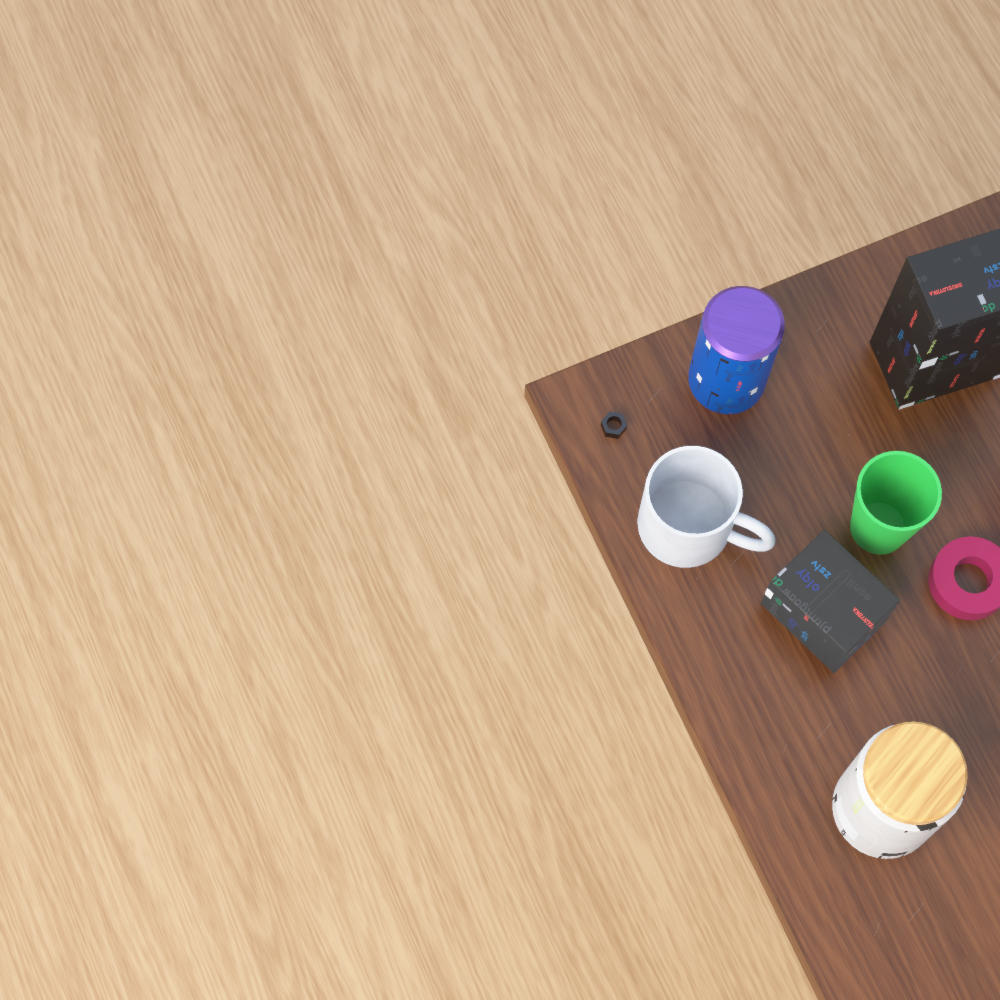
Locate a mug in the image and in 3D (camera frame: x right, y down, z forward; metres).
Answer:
[695, 509], at (0.163, 0.008, 1.803)

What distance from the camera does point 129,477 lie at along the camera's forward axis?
276.1cm

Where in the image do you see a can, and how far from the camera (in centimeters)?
(735, 349), 172.4 centimeters

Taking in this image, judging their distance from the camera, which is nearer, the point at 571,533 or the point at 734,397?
the point at 734,397

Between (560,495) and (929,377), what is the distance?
1019 mm

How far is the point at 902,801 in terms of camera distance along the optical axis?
1.588 meters

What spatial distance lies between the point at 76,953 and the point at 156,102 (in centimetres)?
114.2

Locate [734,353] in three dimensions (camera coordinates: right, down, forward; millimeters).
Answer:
(186, -116, 1723)

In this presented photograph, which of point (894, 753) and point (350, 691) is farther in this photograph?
point (350, 691)

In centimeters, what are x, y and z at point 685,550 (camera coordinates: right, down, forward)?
(15.0, 4.1, 174.9)

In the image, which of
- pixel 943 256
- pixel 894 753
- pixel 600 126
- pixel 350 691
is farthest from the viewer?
pixel 600 126

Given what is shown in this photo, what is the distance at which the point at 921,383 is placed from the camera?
1.795 meters

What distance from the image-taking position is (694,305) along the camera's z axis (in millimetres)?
2856

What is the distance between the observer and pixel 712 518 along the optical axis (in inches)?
70.91

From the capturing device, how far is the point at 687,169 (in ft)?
9.593

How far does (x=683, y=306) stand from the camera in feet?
9.369

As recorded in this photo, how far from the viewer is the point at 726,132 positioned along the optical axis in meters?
2.944

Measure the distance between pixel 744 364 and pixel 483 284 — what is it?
1.163 m

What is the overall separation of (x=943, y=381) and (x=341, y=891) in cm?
111.4
